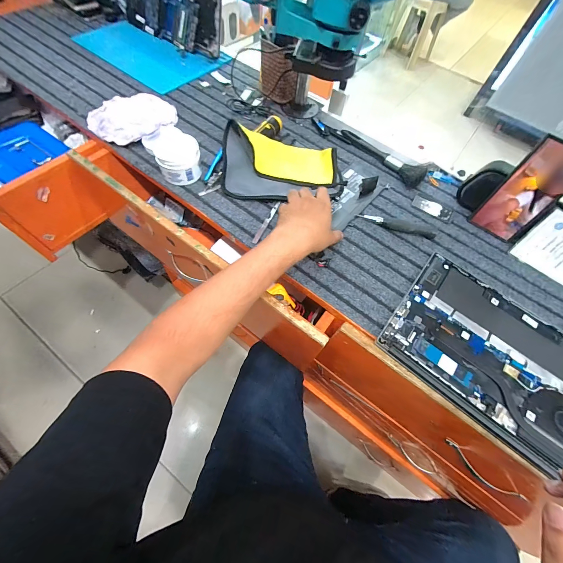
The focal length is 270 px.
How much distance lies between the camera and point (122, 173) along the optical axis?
0.631 metres

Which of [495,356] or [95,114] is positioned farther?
[95,114]

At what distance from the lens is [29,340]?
1.128 meters

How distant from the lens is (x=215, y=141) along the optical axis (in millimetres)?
582

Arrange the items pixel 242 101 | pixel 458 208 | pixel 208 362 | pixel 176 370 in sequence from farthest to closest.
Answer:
pixel 208 362, pixel 242 101, pixel 458 208, pixel 176 370

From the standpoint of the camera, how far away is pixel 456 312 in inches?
16.77

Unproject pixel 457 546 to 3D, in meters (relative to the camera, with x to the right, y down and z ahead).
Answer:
(0.327, 0.493, 0.505)

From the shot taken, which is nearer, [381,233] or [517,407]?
[517,407]

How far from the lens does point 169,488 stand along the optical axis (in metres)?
0.870

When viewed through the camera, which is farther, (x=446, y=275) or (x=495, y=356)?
(x=446, y=275)

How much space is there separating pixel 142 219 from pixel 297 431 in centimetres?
52.0

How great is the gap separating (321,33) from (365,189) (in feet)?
0.877

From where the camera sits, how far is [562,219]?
458mm

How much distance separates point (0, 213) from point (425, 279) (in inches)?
30.43

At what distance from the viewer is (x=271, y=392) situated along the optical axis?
579mm

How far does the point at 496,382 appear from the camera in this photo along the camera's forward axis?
37.7 cm

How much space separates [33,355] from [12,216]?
0.879m

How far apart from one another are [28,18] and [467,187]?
122.7 cm

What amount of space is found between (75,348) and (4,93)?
0.921 meters

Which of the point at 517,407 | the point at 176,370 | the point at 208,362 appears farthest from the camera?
the point at 208,362

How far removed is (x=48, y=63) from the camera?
0.658 metres

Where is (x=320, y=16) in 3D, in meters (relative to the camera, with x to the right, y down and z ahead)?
(0.063, -0.431, 0.440)

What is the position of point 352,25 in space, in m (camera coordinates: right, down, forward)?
(0.109, -0.394, 0.417)
